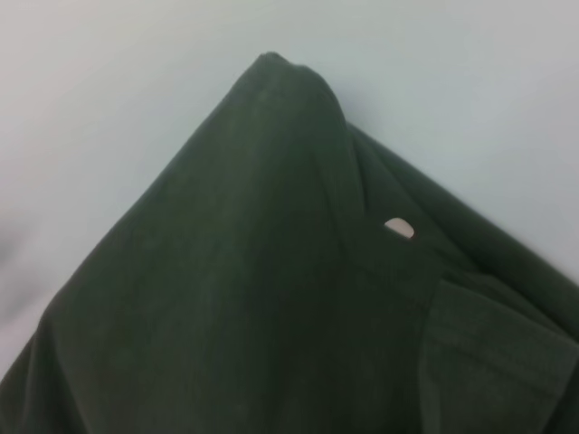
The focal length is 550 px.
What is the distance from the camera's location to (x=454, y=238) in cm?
23.9

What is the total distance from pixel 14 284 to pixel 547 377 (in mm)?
240

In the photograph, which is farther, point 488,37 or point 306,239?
point 488,37

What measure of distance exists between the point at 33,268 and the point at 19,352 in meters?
0.040

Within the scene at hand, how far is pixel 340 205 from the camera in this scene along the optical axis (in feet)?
0.757

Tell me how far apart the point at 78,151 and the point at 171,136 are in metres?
0.048

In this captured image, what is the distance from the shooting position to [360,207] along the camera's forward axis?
23.4 centimetres

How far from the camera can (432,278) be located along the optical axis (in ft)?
0.744

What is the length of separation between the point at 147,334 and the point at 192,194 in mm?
59

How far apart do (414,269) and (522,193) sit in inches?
2.64

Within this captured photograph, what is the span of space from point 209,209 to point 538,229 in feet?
0.478

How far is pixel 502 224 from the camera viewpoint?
24.8 cm

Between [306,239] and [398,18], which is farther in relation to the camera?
[398,18]

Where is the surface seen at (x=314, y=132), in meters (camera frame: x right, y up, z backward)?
(0.008, 0.036, -0.231)

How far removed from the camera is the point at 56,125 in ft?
0.929

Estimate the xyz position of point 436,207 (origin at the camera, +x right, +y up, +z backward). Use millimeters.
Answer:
(62, 5, -242)

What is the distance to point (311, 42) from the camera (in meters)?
0.277

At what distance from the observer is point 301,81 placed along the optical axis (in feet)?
0.768

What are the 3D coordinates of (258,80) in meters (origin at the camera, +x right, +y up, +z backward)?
(-0.016, 0.061, -0.240)

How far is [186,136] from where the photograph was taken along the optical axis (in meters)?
0.273

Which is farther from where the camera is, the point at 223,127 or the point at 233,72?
the point at 233,72
